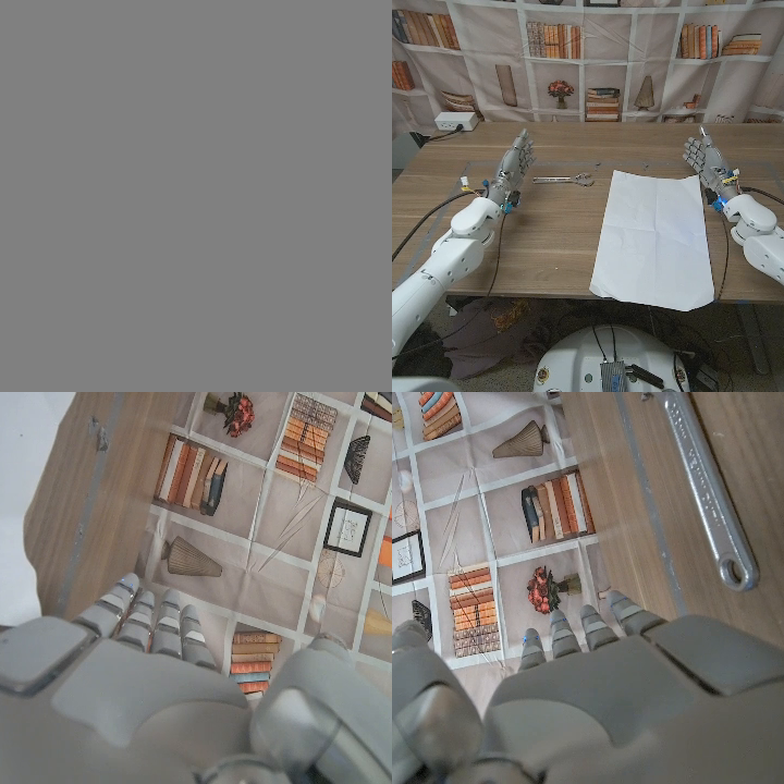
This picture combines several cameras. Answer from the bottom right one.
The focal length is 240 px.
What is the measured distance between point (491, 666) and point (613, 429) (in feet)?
1.439

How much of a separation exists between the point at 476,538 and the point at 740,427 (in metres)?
0.492

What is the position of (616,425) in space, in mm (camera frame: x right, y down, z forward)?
(29, -171, 300)

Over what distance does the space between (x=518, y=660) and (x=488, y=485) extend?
0.378m

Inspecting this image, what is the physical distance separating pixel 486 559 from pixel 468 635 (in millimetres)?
163

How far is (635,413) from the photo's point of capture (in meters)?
0.253

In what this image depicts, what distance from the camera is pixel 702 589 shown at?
225 millimetres

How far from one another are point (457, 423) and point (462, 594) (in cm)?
39.8

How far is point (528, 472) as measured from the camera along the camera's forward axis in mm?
547

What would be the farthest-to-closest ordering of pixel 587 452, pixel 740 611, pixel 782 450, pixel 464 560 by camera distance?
pixel 464 560 → pixel 587 452 → pixel 740 611 → pixel 782 450

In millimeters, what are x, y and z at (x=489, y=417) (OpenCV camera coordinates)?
(-238, -382, 555)

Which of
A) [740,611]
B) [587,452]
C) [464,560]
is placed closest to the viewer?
[740,611]

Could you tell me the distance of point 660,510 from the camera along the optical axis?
0.254m

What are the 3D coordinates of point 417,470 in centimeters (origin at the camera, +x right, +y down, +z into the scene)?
(-42.2, -27.3, 52.5)

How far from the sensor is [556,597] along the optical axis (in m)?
0.516

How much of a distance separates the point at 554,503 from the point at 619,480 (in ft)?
0.798

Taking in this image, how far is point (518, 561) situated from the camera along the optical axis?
0.518m

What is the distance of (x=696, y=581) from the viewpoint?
0.229m

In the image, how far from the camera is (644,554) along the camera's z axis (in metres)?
0.319

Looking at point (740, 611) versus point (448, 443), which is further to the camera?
point (448, 443)

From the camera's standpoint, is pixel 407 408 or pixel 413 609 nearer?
pixel 413 609

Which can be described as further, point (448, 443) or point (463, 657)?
point (448, 443)

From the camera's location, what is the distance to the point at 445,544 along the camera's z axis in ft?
1.664
